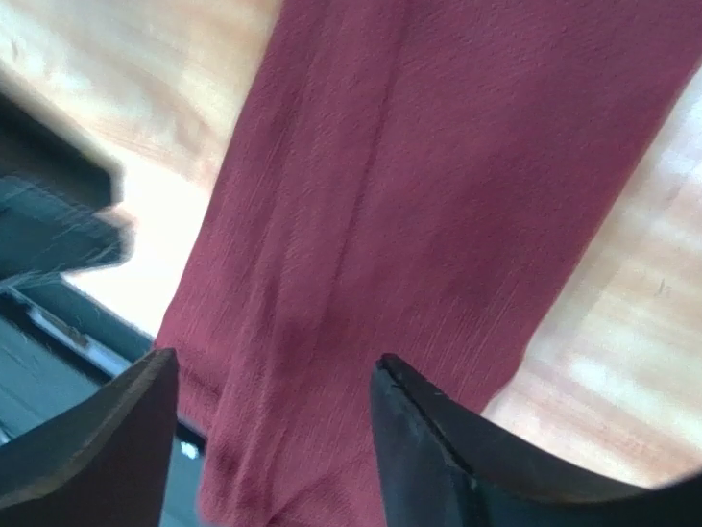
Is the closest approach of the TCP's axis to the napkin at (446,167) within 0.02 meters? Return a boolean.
False
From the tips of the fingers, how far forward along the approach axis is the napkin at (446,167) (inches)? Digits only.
1.8
